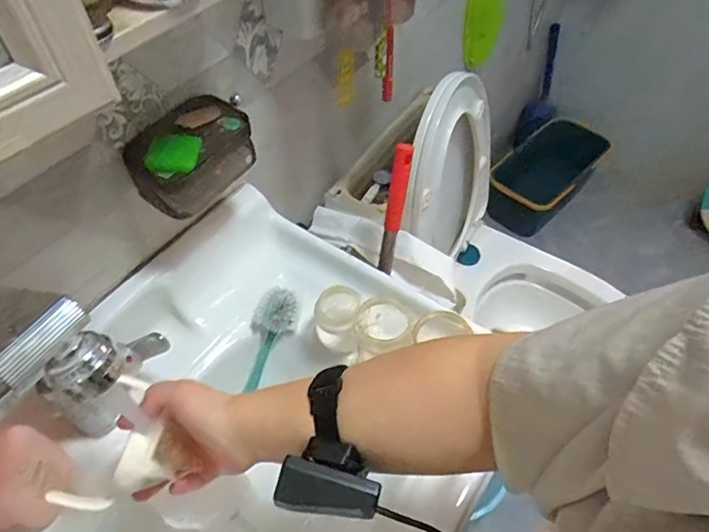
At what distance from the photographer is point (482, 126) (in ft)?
3.450

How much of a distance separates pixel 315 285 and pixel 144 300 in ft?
0.736

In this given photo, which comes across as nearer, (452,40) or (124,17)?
(124,17)

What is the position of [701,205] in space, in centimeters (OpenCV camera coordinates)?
(132.5, -23.1, 195.1)

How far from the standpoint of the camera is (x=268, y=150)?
759mm

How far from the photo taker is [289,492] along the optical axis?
0.343 m

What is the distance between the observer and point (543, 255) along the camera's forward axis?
4.148ft

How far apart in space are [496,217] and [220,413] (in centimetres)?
167.4

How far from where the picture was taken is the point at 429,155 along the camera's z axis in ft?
2.718

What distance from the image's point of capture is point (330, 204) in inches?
36.55

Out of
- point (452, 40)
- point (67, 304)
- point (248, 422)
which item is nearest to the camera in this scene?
point (67, 304)

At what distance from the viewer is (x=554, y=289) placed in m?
1.277

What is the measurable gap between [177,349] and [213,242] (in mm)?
153

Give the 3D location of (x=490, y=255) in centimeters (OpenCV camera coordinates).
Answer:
(34.1, -2.5, 128.1)

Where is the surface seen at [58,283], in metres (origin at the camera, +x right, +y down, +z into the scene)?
(-0.319, 0.018, 0.550)

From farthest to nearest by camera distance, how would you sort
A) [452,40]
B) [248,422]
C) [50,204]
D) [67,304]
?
1. [452,40]
2. [50,204]
3. [248,422]
4. [67,304]

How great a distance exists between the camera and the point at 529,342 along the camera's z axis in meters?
0.311

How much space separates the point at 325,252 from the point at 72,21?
1.517 feet

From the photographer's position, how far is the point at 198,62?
560 millimetres

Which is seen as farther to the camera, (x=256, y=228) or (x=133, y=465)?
(x=256, y=228)

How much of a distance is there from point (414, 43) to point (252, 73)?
468 mm

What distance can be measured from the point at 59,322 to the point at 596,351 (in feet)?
1.094

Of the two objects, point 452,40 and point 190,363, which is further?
point 452,40
